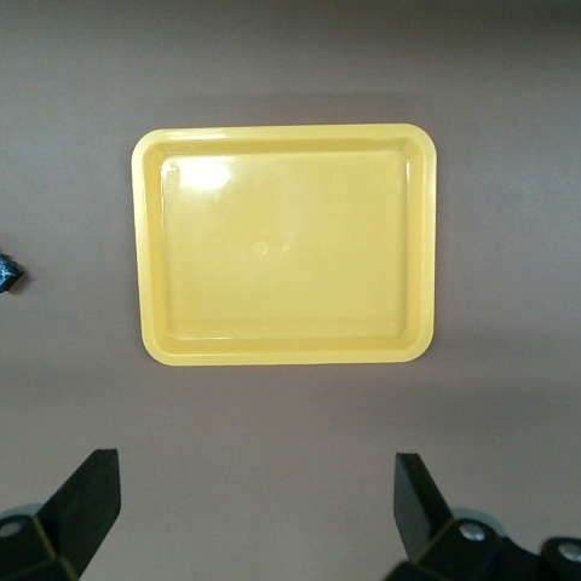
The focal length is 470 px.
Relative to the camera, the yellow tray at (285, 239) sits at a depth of 54.8 cm.
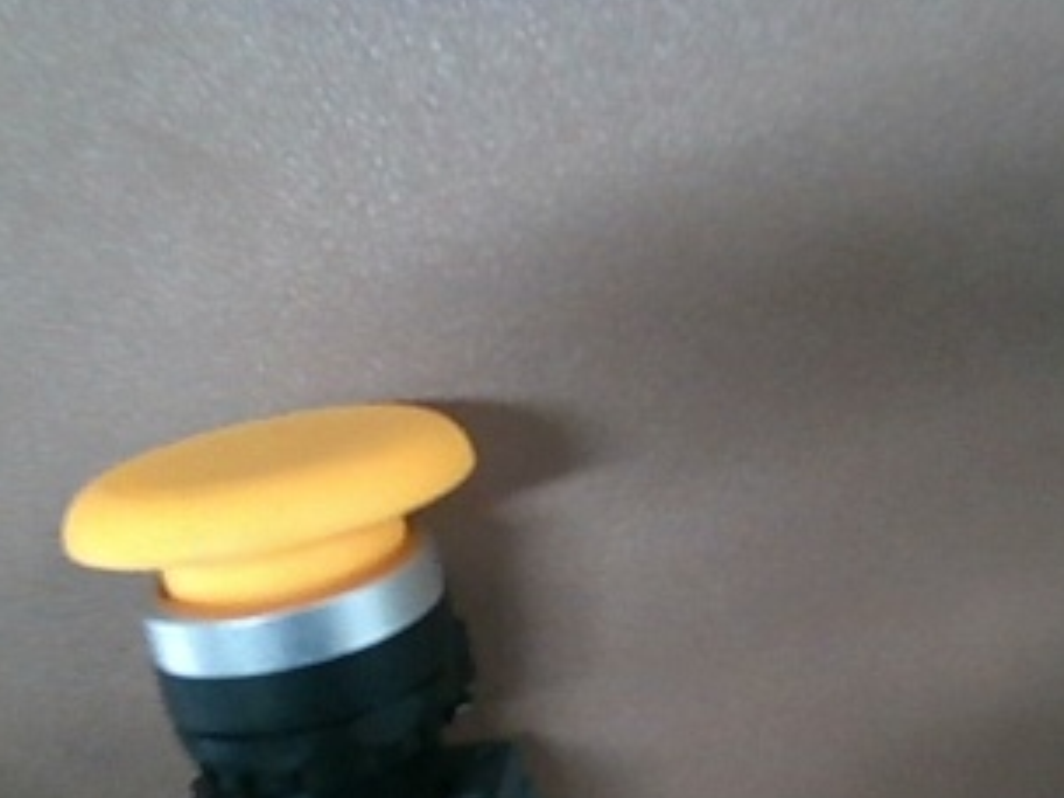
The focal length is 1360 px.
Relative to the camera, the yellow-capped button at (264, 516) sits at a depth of 11.3 cm.
